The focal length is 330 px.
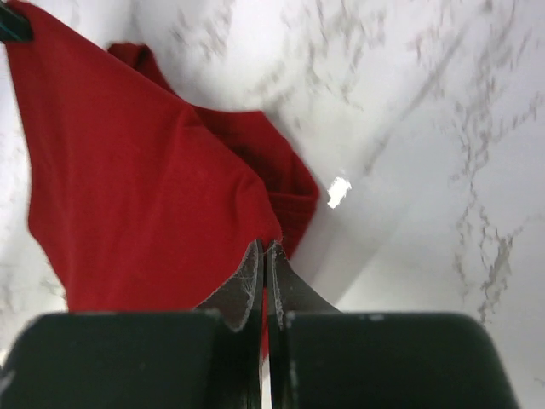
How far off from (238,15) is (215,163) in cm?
11.0

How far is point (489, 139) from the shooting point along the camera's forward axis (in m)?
0.154

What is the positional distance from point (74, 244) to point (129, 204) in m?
0.071

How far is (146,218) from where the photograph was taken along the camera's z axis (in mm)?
234

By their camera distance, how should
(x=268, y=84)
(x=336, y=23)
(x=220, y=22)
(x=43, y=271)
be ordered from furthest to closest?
(x=43, y=271)
(x=220, y=22)
(x=268, y=84)
(x=336, y=23)

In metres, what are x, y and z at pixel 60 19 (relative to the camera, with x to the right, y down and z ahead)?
(-0.221, -0.195, 0.345)

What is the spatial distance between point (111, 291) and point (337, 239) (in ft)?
0.597

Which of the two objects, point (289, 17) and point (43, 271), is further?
point (43, 271)

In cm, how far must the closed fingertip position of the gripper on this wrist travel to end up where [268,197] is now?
4.7

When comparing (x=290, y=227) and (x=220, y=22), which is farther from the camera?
(x=220, y=22)

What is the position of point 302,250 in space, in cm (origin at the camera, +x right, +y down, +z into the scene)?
(1.9, 2.7, 20.1)

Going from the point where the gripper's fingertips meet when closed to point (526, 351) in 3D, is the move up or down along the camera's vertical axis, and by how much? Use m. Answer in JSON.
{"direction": "down", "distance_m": 0.044}

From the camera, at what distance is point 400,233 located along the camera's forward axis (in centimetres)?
17.3

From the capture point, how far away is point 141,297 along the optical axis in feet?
0.802

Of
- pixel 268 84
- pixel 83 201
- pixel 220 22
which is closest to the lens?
pixel 268 84

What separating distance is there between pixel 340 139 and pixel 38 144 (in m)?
0.228

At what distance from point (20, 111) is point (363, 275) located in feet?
0.860

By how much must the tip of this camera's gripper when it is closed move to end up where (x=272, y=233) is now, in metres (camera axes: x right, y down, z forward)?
(0.002, -0.007, 0.017)

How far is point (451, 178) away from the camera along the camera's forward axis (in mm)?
162

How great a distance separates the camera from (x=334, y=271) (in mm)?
191

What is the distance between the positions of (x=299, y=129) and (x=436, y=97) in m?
0.076

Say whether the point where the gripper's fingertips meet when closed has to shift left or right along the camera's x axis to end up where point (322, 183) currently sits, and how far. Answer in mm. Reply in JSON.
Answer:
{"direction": "right", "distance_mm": 32}

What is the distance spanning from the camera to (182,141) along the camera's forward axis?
209 millimetres

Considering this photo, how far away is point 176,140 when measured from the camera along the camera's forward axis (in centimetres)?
21.2

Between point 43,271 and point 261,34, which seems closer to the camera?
point 261,34

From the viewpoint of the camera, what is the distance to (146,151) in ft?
0.730

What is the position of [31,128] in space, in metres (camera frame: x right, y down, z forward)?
(-0.180, -0.058, 0.247)
